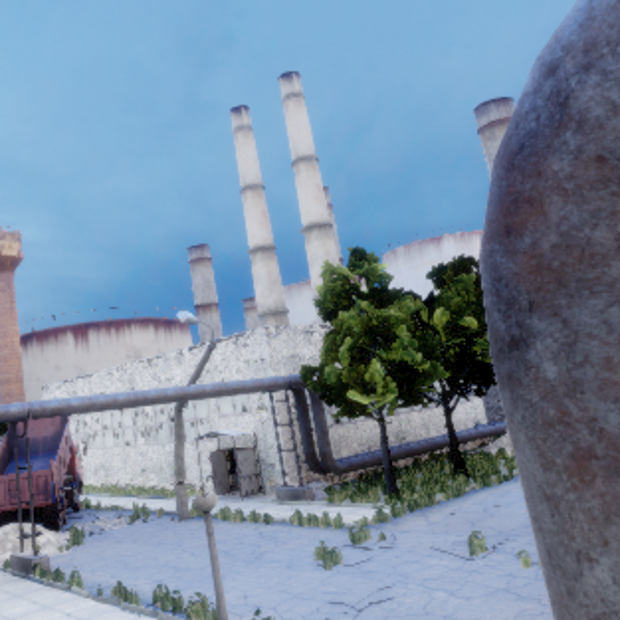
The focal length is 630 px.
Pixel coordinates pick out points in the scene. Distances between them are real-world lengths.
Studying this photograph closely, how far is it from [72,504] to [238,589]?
668 inches

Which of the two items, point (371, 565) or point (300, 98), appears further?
point (300, 98)

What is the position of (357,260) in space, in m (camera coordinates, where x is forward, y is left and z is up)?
(27.76, -1.72, 2.18)

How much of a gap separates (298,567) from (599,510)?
57.0 feet

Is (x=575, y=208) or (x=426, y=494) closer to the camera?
(x=575, y=208)

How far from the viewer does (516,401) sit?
1.69 m

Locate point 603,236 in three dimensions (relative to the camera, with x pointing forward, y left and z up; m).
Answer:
(1.51, -0.61, 0.17)

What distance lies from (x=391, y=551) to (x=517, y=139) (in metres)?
18.3

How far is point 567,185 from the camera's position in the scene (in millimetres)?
1543

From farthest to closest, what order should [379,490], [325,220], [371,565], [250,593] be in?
[325,220], [379,490], [371,565], [250,593]

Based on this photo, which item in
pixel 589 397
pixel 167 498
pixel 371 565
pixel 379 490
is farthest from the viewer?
pixel 167 498

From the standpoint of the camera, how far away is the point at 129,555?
69.0 ft

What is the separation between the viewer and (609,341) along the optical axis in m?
1.51

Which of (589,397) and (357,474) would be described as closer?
(589,397)

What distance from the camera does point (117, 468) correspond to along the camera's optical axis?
40849 millimetres

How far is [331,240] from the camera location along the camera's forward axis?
5506 centimetres

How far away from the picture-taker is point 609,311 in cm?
151

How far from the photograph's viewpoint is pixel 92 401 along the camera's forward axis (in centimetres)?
2153

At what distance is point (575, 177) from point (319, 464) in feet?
98.6

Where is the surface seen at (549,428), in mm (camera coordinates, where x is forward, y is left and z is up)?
(1602, -516, -261)

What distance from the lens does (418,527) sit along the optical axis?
21.2 meters

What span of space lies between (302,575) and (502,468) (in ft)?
58.2

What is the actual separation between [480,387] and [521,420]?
2908cm
